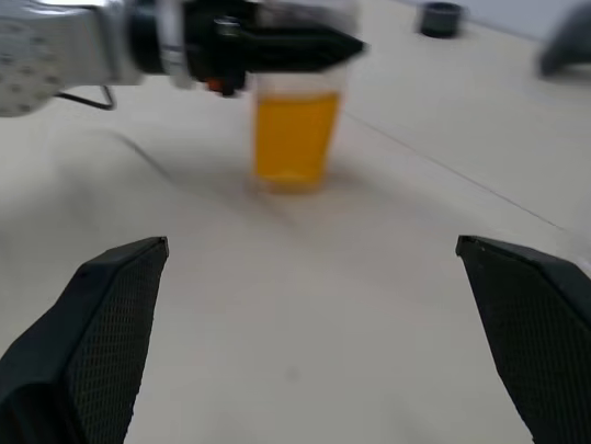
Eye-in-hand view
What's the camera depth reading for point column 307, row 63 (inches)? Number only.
10.1
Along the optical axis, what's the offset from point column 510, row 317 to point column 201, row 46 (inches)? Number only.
6.7
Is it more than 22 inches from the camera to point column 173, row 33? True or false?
false
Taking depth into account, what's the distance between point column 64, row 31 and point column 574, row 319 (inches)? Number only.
11.1
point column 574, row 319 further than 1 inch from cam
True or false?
true
